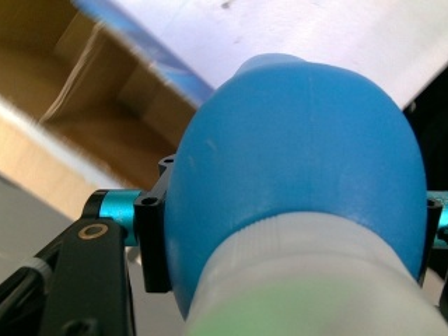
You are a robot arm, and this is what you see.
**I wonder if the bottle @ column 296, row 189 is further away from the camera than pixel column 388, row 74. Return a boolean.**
false

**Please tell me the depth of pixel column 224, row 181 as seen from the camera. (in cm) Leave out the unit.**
7.9

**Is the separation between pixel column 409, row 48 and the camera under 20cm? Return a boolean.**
false

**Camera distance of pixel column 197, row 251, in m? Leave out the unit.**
0.080

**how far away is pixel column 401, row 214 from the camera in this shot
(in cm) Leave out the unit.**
7.7

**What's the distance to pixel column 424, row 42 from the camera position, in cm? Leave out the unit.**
36.2

